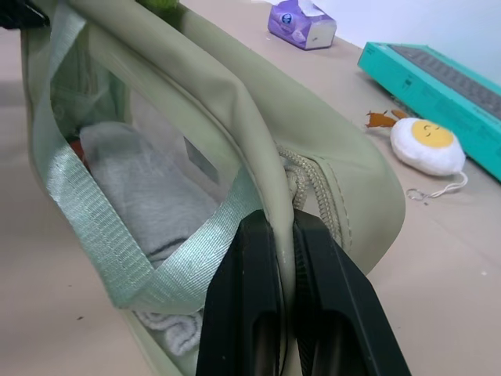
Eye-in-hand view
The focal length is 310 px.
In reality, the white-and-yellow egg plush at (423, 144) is 5.7 cm wide.
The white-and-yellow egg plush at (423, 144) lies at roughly 35.5 cm from the camera.
